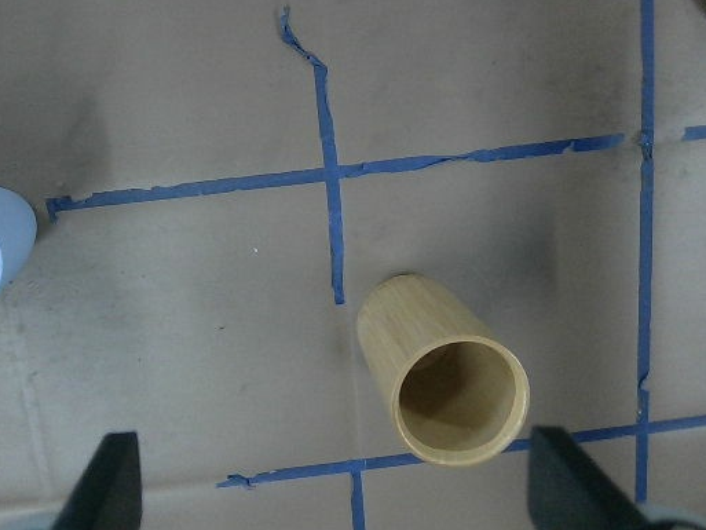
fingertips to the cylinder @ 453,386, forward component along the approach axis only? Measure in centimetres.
roughly 27.9 centimetres

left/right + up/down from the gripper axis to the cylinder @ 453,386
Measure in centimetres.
10.6 centimetres right, 8.9 centimetres down

